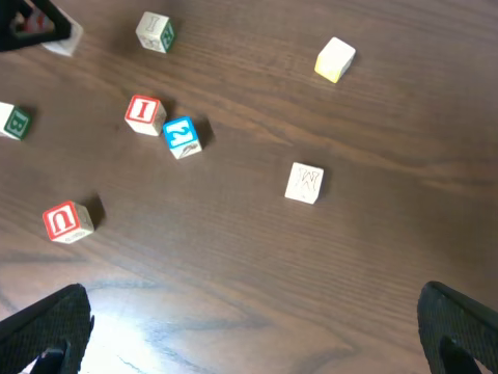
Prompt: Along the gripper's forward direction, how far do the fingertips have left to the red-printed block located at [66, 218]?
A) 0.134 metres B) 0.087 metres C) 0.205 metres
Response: C)

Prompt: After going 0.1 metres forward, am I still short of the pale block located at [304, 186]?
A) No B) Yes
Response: B)

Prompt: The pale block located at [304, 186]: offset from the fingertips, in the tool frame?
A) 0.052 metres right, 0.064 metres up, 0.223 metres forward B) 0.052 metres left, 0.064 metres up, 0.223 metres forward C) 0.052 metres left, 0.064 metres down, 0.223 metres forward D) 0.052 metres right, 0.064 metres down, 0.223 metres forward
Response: D)

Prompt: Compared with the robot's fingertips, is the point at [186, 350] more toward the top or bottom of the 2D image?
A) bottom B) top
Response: A)

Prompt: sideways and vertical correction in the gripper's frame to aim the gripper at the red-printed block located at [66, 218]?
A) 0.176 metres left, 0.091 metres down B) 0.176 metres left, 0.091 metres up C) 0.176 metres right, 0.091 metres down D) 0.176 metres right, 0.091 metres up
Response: A)

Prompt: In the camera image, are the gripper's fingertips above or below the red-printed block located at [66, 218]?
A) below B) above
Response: A)

